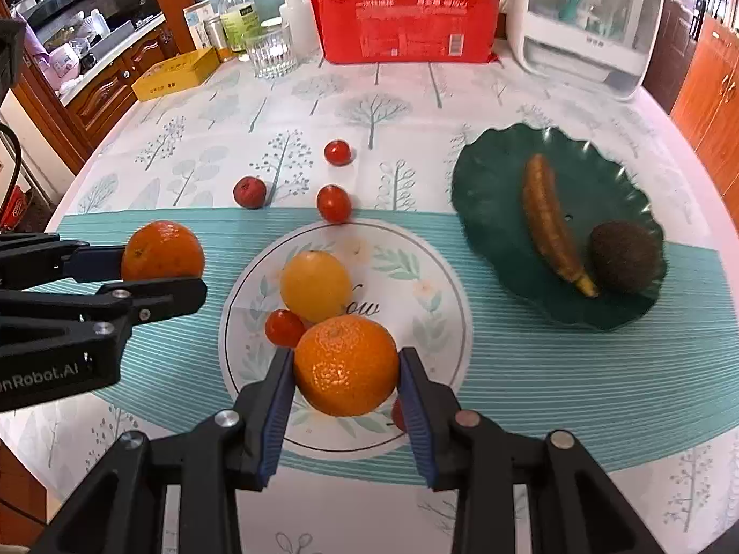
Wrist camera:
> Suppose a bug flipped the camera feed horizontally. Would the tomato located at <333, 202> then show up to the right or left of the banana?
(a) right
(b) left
a
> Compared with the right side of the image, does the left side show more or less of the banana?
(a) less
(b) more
a
